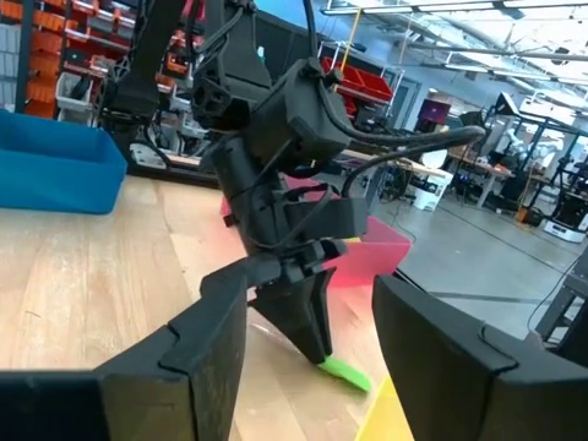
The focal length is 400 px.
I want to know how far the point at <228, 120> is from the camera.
Roughly 0.35 m
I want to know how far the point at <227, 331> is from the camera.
Roughly 0.08 m
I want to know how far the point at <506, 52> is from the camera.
Roughly 5.08 m
